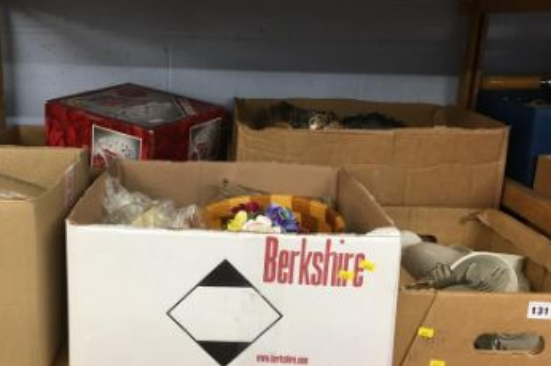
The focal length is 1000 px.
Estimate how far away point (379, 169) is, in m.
1.48
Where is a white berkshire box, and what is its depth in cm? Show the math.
Pixel: (233, 292)
Opposite edges: (70, 288), (395, 295)
Size in pixels = √((395 - 70)² + (295 - 288)²) = 325 px
Real size ≈ 39.0 cm
Depth = focal length · real size / size in pixels = 1000 · 39.0 / 325 = 120.0 cm
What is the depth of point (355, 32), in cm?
175.7
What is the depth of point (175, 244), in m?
1.18
